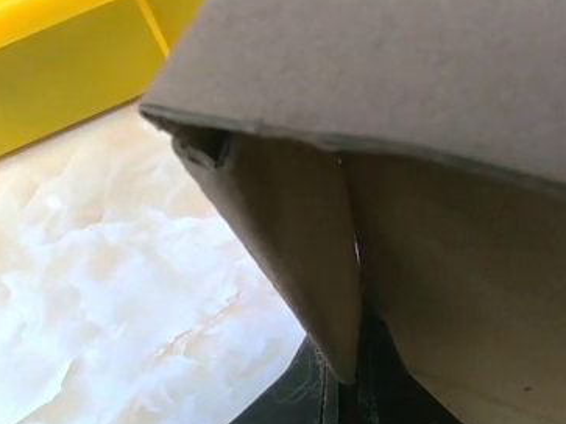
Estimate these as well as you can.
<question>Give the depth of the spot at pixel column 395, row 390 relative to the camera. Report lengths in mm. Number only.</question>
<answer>95</answer>
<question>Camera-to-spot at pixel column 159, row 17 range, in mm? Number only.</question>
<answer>211</answer>
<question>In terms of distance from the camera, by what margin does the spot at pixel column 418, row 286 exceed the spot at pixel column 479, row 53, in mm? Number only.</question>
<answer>64</answer>
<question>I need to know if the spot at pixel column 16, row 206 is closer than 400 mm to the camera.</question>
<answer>yes</answer>
